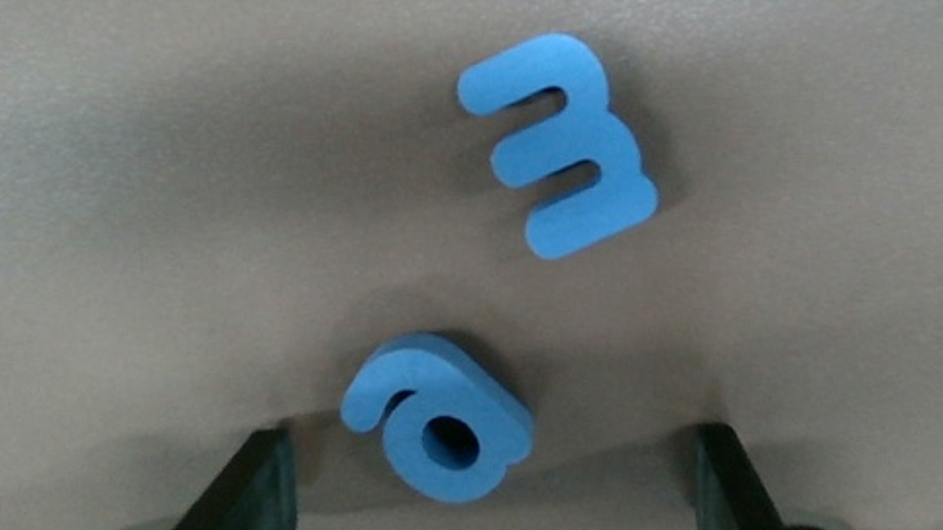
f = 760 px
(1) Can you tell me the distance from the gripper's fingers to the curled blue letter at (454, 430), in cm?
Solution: 2.4 cm
